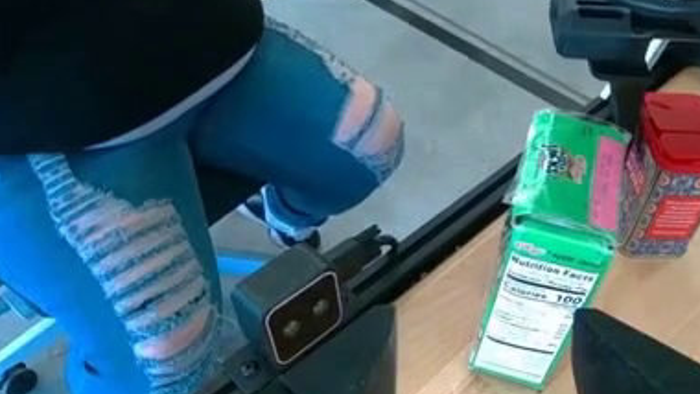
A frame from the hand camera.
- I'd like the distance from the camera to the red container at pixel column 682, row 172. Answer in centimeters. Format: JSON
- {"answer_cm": 30.4}
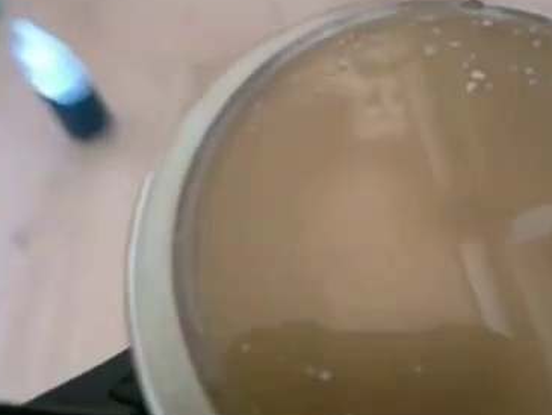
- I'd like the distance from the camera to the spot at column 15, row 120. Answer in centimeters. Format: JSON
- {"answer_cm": 22.8}
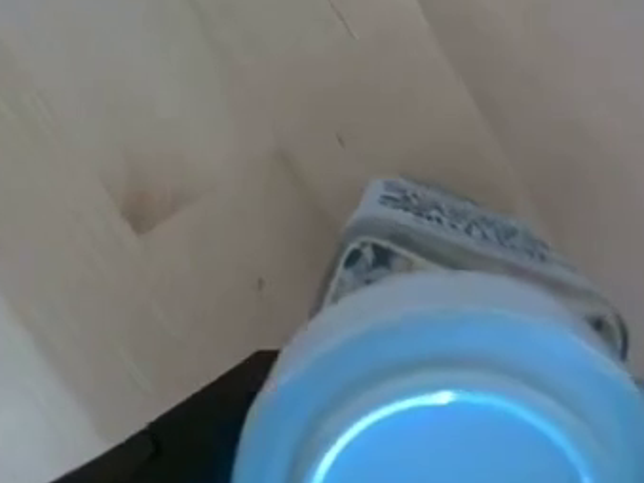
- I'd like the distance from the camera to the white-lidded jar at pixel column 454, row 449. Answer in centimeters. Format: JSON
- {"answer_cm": 5.6}
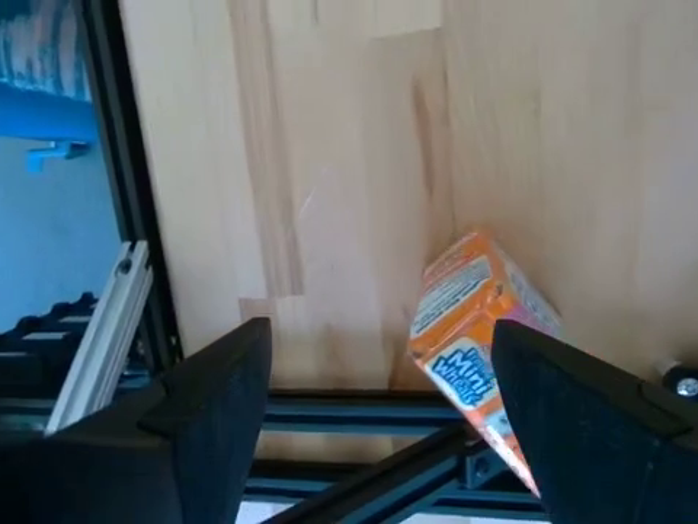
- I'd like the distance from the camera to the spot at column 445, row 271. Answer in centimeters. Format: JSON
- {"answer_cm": 20.6}
